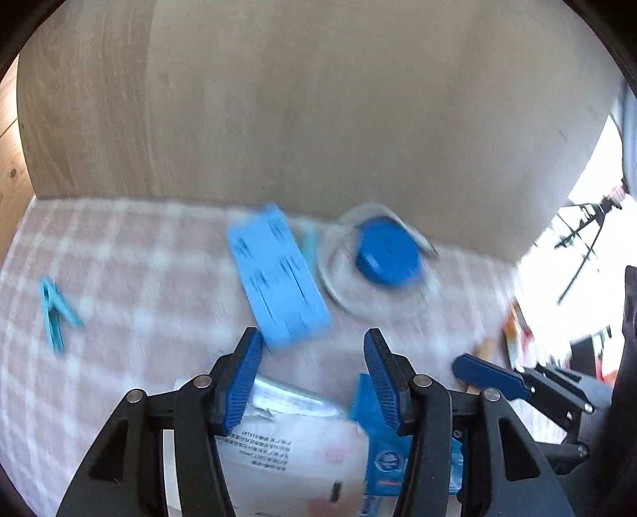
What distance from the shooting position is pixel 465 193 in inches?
7.11

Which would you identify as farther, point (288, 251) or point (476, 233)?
point (476, 233)

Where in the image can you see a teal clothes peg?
(54, 313)

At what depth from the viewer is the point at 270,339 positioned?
0.112 metres

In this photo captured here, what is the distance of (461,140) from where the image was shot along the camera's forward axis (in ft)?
0.478

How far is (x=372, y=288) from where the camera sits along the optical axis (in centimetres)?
14.6

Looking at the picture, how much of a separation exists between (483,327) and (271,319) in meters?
0.159

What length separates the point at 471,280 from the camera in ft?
0.573

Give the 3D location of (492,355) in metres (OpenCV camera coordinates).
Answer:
(0.138, 0.066, 0.146)

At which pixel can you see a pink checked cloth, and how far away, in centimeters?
[139, 259], 11.5 centimeters

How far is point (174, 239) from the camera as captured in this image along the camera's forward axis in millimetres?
127

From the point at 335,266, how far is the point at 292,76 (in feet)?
0.410

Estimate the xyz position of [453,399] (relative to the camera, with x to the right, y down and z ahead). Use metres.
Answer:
(0.049, 0.046, 0.068)

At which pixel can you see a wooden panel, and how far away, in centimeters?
(318, 99), 12.9 centimeters

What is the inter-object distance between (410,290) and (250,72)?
17.6 cm

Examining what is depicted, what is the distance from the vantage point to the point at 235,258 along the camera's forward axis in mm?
130

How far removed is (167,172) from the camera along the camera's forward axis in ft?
0.500

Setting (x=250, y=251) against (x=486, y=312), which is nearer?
(x=250, y=251)

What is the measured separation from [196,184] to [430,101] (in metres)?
0.181

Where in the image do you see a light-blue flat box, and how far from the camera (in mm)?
(278, 274), 128 mm

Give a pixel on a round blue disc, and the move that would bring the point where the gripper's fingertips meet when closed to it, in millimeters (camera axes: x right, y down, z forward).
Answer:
[388,252], offset (48, -46, 24)

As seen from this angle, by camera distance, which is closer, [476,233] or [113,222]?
[113,222]
